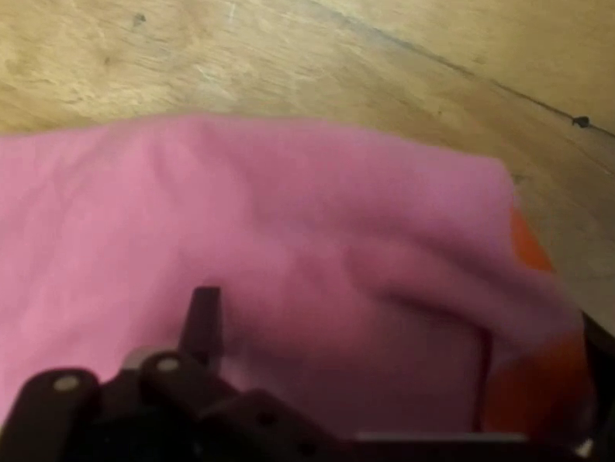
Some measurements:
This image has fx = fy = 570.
The estimated depth of the surface at 424,130 from the camera is twenty-three centimetres.
The surface at 589,192 sits twenty-four centimetres from the camera.
The surface at 585,260 lies at roughly twenty-four centimetres from the camera.
The range from the camera to the surface at 604,272 is twenty-four centimetres.
The camera sees the surface at 587,307 at a depth of twenty-five centimetres.
The camera sees the surface at 286,82 at a depth of twenty-three centimetres.
